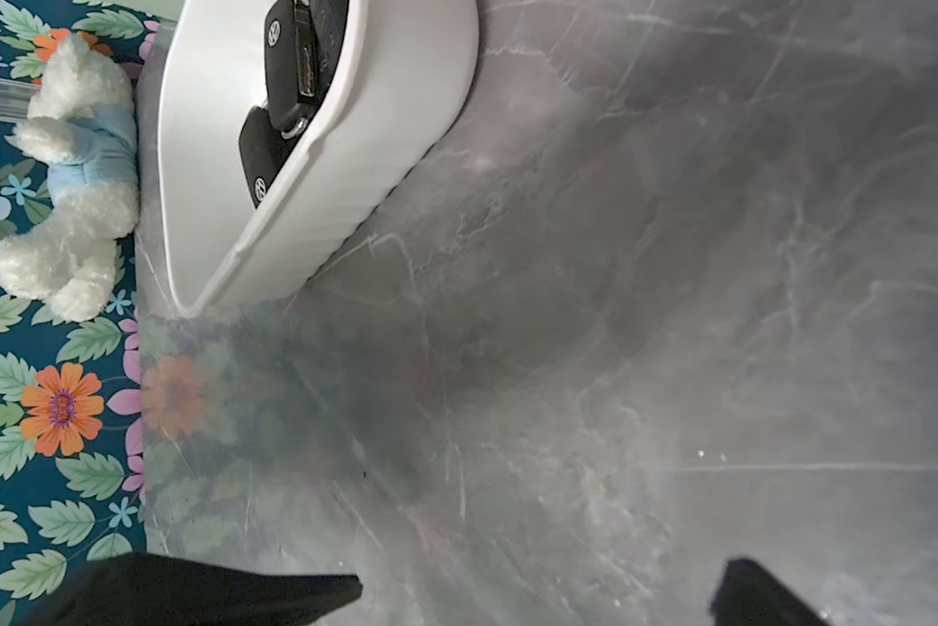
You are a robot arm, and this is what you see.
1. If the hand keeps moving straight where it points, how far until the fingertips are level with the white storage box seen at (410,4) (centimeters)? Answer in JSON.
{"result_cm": 15.0}
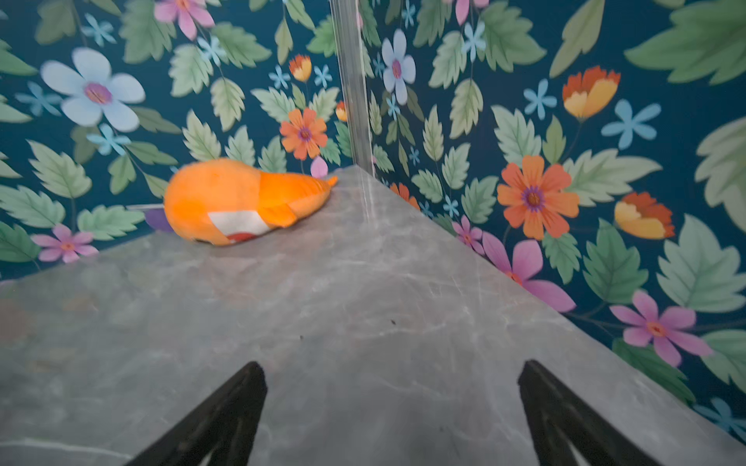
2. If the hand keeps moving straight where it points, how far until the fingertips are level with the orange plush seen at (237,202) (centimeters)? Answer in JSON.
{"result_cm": 22.3}
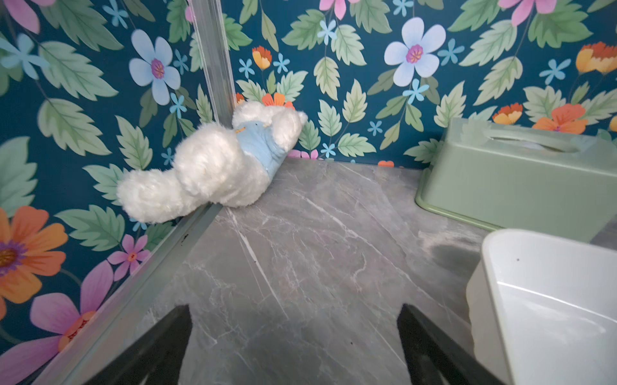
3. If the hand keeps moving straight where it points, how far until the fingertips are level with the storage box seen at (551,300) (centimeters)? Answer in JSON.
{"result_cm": 8.7}
